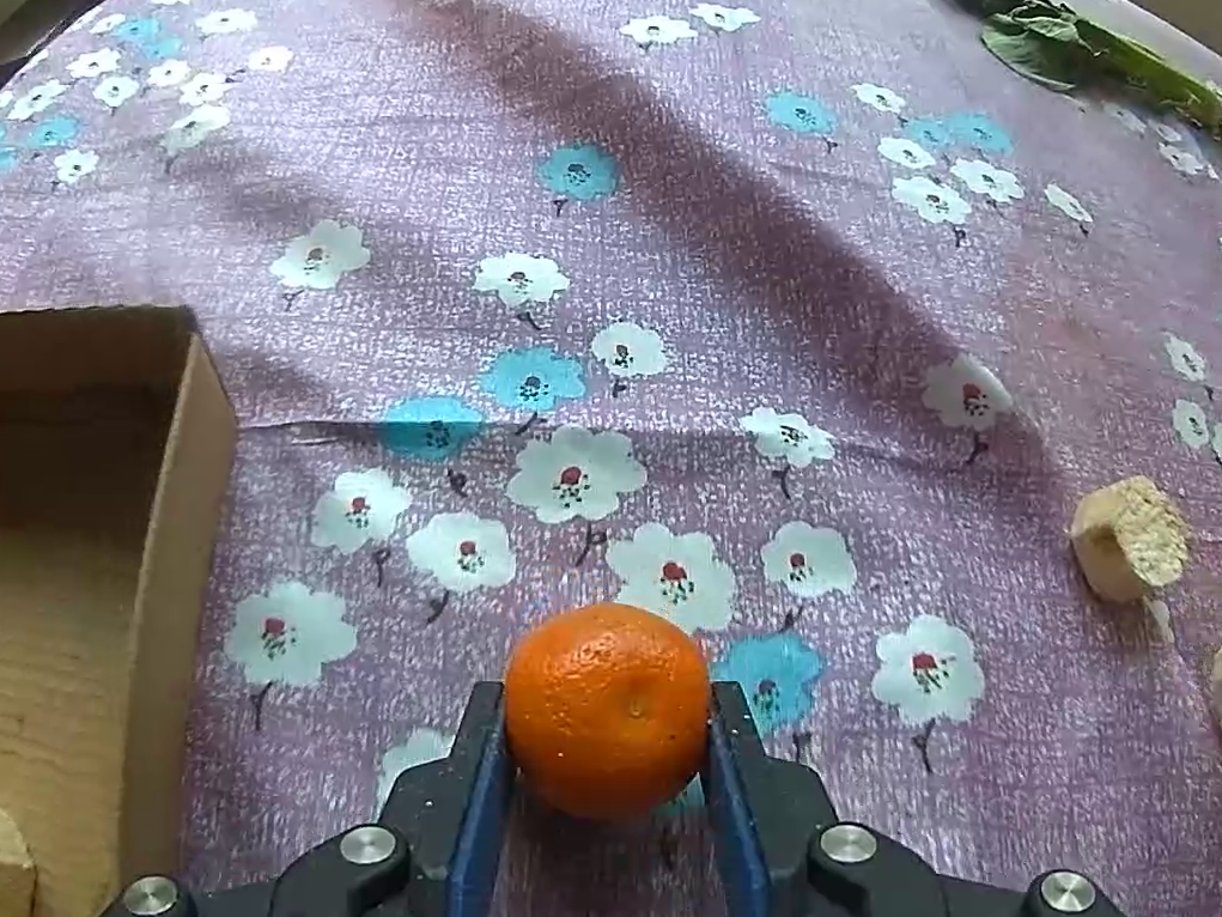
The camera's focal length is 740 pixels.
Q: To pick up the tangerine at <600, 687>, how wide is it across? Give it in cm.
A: Looks like 3.1 cm.
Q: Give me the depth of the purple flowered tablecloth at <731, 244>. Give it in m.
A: Roughly 0.178 m.
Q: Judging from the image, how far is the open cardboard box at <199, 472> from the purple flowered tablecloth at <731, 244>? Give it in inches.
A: Straight line: 5.4 in.
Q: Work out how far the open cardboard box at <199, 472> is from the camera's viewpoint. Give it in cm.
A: Its depth is about 12.7 cm.
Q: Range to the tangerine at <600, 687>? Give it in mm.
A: Roughly 104 mm from the viewpoint.
